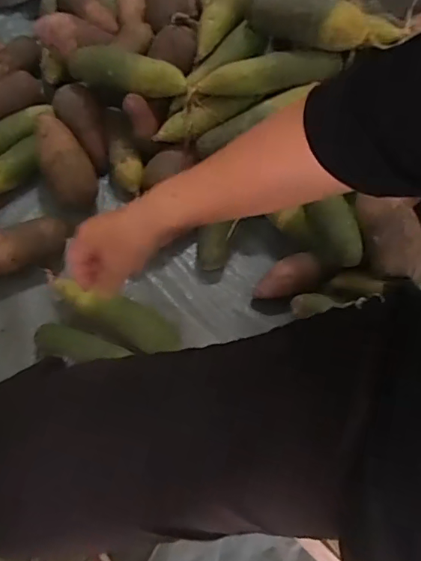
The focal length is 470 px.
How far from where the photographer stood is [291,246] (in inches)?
31.56

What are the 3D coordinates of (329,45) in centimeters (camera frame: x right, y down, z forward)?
(17.6, -35.0, 76.4)

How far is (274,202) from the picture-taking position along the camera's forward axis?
0.392 metres

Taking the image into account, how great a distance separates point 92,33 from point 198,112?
267 millimetres

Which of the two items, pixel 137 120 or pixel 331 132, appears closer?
pixel 331 132

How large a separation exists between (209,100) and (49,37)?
32.3 cm

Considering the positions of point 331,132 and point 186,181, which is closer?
point 331,132

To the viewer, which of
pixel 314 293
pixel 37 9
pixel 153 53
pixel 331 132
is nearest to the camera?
pixel 331 132

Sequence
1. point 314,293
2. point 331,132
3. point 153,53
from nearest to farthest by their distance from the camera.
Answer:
point 331,132
point 314,293
point 153,53

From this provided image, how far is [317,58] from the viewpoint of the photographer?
751 millimetres

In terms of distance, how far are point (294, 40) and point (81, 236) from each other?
0.537 metres

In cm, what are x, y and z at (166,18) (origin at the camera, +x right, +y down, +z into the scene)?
(-7.9, -45.0, 85.5)

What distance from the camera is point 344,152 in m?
0.326

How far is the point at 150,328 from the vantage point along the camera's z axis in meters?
0.713

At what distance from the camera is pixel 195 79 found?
2.571ft

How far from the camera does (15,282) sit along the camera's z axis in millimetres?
729

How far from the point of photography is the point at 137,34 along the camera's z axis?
0.827 m

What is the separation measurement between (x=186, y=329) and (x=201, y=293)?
0.073 meters

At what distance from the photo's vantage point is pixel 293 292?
756 mm

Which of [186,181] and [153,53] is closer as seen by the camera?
[186,181]

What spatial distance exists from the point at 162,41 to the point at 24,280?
18.19 inches

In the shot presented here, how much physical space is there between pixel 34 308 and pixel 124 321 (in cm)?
15.7

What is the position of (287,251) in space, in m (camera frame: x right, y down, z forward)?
(0.126, -0.047, 0.809)
